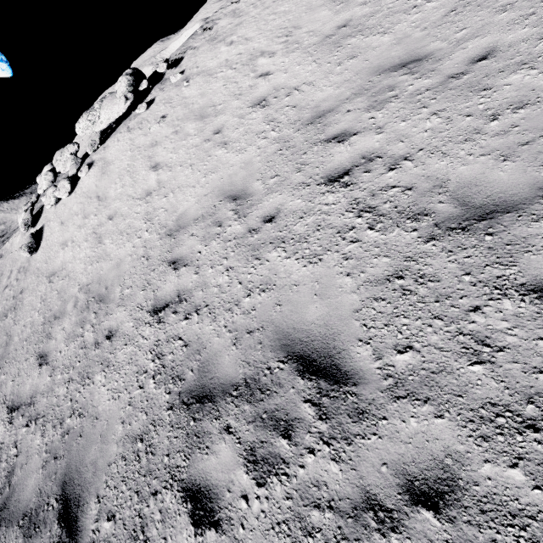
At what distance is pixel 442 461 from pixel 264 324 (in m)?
2.37

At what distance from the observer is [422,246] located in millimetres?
3189

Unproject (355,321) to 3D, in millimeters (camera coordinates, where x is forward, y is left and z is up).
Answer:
(3139, -976, -584)

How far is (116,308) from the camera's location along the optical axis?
240 inches

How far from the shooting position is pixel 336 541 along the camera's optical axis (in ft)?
7.18

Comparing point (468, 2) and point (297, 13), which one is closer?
point (468, 2)

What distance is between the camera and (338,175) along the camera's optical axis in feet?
15.1

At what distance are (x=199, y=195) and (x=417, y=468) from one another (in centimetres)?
655

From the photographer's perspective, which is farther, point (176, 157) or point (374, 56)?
point (176, 157)

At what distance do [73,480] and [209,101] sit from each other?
31.4 feet

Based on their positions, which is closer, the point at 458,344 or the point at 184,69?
the point at 458,344

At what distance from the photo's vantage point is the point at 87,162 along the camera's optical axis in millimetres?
10719

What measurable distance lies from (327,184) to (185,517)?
485cm

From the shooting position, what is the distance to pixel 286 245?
14.5 feet

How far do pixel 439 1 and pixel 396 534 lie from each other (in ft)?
28.8

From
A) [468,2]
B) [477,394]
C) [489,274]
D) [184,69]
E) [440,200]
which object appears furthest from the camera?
[184,69]

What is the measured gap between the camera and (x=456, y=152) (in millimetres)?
3619

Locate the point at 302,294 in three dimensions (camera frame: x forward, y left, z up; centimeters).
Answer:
(378, -43, -32)

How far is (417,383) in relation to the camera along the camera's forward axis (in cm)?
249

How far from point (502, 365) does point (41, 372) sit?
8.33 meters

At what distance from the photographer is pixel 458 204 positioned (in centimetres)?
322

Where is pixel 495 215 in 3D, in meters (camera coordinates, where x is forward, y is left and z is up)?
(2.92, -2.41, 0.61)

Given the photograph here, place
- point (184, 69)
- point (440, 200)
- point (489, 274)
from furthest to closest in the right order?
point (184, 69), point (440, 200), point (489, 274)
